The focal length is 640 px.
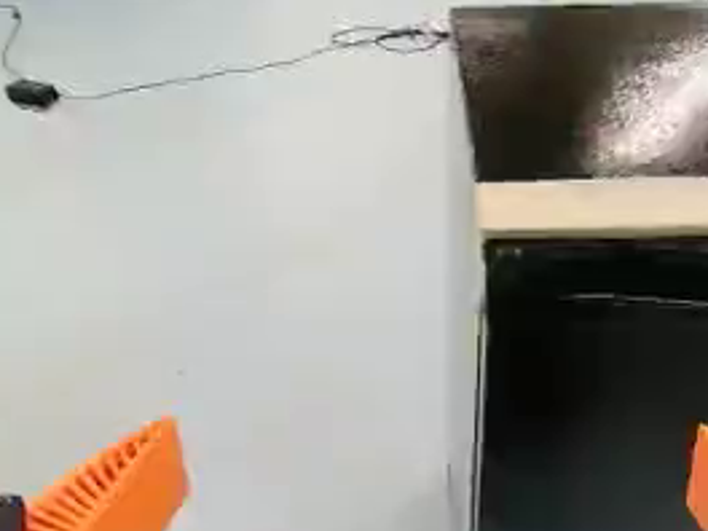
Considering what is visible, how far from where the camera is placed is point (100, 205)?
1.975 m

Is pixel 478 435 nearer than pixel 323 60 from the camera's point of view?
Yes

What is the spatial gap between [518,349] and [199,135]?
2089 mm

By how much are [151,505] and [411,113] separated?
2255mm

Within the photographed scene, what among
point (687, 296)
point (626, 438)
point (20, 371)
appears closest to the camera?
point (687, 296)

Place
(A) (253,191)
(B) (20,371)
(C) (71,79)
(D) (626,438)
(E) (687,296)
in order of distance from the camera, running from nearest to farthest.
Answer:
(E) (687,296)
(D) (626,438)
(B) (20,371)
(A) (253,191)
(C) (71,79)

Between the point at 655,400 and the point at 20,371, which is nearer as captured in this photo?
the point at 655,400

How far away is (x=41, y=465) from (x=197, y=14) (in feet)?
8.712

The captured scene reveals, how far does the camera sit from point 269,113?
2.392 m

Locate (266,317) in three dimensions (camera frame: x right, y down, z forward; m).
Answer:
(-0.193, 0.123, 1.513)

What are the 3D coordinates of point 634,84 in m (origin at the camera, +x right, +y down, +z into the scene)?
(0.213, -0.138, 0.469)

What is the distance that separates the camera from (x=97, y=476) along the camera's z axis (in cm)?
15.7

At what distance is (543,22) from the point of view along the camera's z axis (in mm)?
579

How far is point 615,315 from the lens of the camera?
322 mm

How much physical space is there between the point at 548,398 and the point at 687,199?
0.140 m

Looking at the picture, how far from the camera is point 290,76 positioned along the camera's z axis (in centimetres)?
266.1

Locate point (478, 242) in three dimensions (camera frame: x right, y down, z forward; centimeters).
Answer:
(6.9, -1.2, 34.6)

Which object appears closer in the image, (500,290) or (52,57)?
(500,290)

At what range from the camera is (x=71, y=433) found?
1.296 metres

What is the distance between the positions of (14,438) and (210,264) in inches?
23.23

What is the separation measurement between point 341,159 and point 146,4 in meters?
2.030

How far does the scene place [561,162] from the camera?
0.388 m

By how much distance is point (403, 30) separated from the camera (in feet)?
9.831
